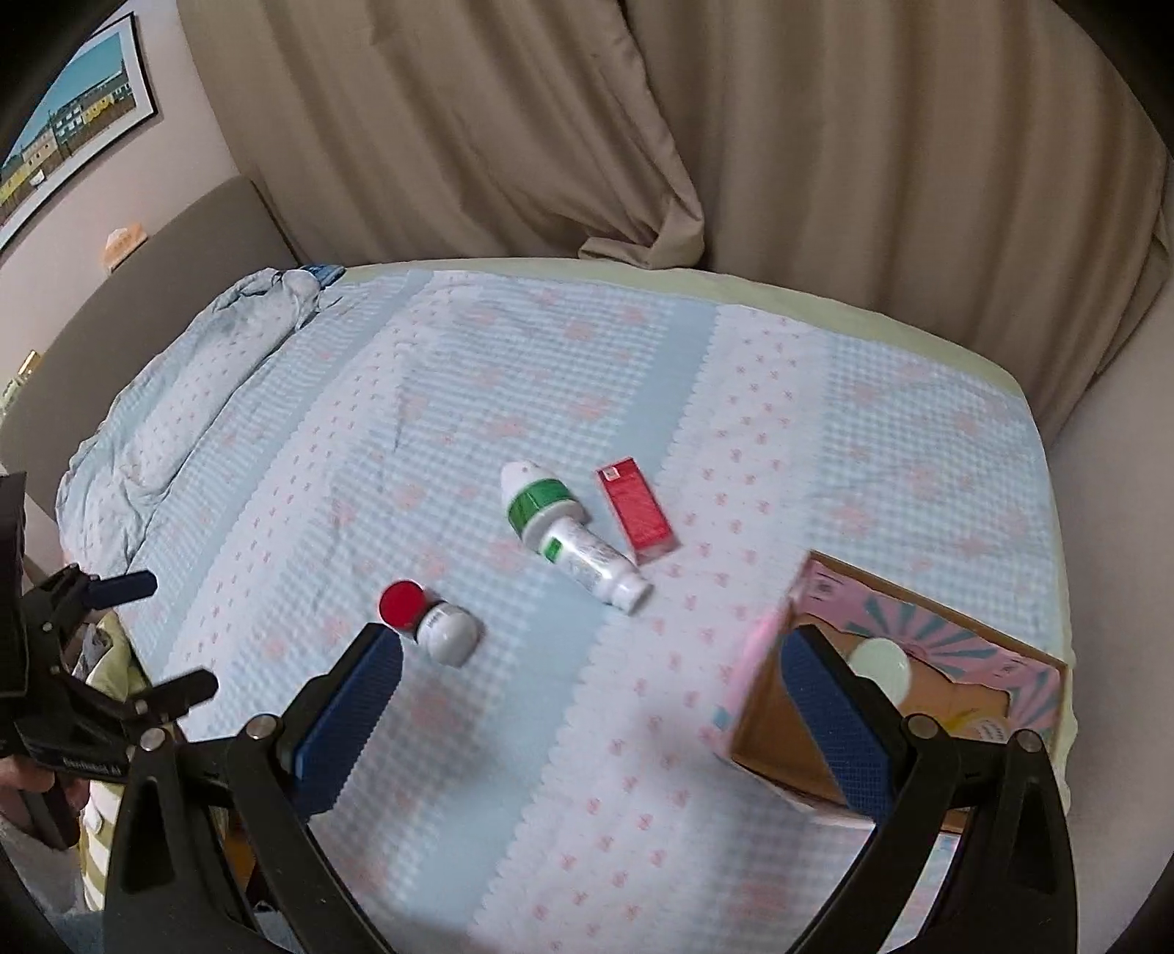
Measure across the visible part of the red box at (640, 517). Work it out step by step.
Physical size ≈ 10.1 cm
Edge pixels: (617, 463), (658, 556)
Apparent size = √((658 − 617)² + (556 − 463)²) = 102 px
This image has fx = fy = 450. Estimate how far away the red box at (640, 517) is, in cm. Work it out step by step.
Distance from the camera = focal length × physical size / apparent size = 450 × 10.1 / 102 = 44.6 cm
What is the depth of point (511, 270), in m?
0.759
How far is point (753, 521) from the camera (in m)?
0.428
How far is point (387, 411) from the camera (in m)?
0.603
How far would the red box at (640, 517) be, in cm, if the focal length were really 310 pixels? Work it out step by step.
Distance from the camera = focal length × physical size / apparent size = 310 × 10.1 / 102 = 30.7 cm
